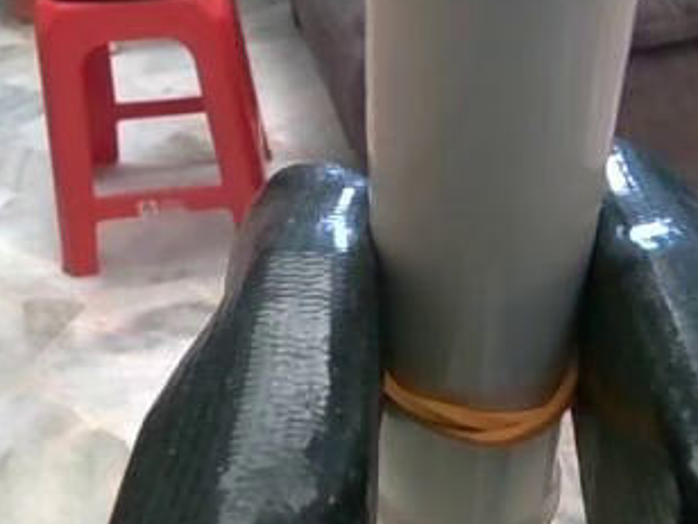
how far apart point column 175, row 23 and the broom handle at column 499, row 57 1.192 metres
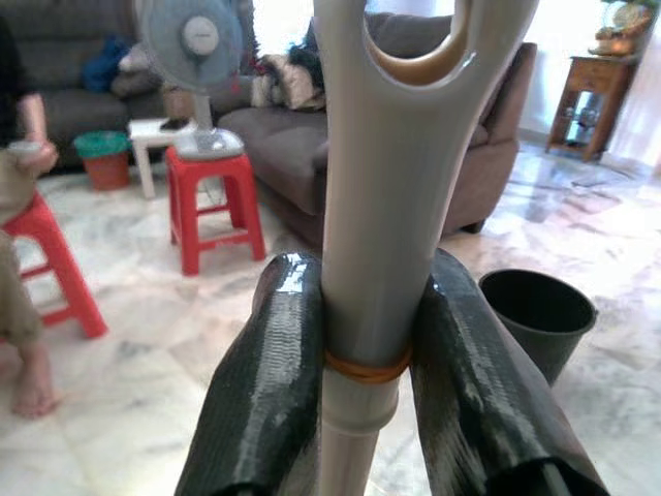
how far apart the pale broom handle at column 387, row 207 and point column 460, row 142 0.015 metres
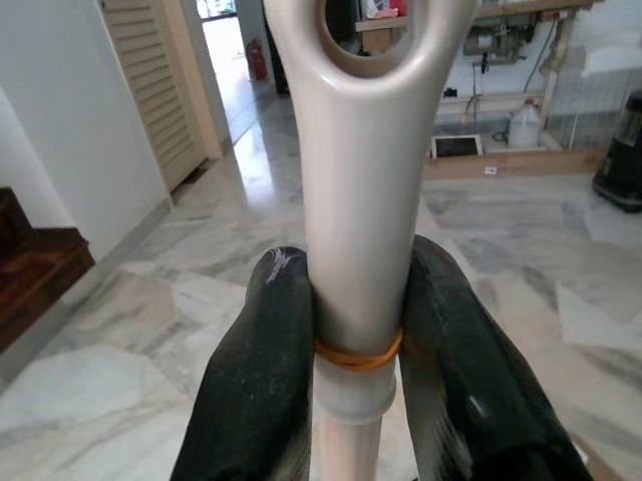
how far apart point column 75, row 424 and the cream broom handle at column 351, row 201 1.226 metres
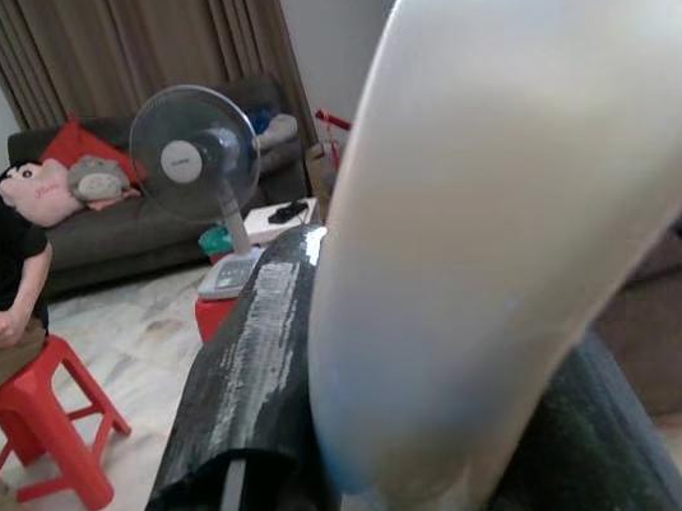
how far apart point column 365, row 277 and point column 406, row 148 0.018 metres
